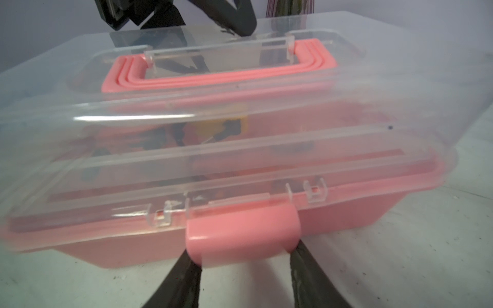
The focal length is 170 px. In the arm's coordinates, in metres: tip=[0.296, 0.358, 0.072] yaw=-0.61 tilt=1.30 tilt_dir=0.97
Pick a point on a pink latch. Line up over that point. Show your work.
Pink latch: at (243, 234)
Going straight down, the gripper lands at: (244, 249)
Error right in the image ~ 0.000 m
Error up in the image ~ -0.005 m, ignoring height (the point only appears above the landing spot because of the viewpoint)
Image right, in the arm's axes = (cos(yaw), sin(yaw)) = (cos(-0.61), sin(-0.61)) = (0.820, -0.573)
Image up, in the arm's axes = (-sin(yaw), cos(yaw)) = (0.573, 0.820)
Move = error right * image right + error up * image up = 0.000 * (0.820, -0.573) + (-0.005) * (0.573, 0.820) = (-0.003, -0.004) m
Goal = tip + move = (0.296, 0.358) + (-0.003, -0.004) = (0.293, 0.354) m
Distance to move = sqrt((-0.003)**2 + (-0.004)**2) = 0.005 m
Already lined up (within 0.02 m)? 0.005 < 0.02, so yes
